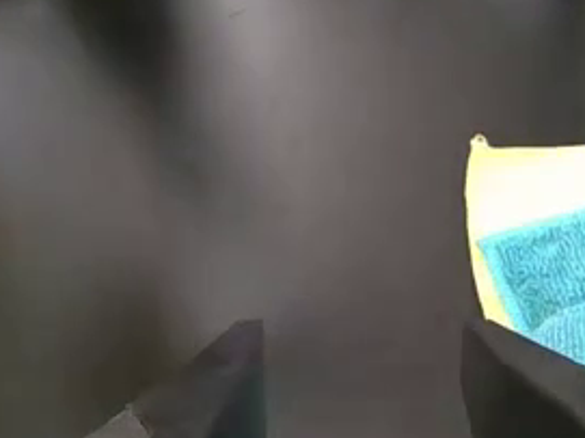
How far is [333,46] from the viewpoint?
0.369 meters

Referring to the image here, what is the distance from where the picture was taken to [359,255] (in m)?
0.284

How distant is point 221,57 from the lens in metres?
0.384

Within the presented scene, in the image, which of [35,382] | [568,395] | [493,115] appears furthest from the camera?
[493,115]

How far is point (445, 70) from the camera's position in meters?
0.340

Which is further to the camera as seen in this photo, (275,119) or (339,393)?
(275,119)

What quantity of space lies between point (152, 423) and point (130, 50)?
36.3cm

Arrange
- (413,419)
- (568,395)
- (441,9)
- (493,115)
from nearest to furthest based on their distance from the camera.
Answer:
1. (568,395)
2. (413,419)
3. (493,115)
4. (441,9)

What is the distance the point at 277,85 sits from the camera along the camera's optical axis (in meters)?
0.360

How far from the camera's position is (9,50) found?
0.432 meters

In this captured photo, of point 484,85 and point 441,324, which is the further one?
point 484,85

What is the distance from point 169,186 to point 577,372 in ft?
0.879

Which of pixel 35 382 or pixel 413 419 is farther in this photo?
pixel 35 382

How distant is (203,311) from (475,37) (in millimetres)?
192

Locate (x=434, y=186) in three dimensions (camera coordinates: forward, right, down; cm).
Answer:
(29.8, 6.1, -1.4)

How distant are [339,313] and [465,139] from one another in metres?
0.101

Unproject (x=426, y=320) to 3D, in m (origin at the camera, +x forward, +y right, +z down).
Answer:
(0.259, 0.050, 0.038)

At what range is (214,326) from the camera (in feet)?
0.912

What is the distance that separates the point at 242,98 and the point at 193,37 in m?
0.065

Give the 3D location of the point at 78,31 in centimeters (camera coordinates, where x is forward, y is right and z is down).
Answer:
(42.9, -13.0, -11.4)

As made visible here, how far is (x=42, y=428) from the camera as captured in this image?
0.266 m

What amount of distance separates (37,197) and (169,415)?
297 mm

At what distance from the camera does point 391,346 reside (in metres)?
0.256
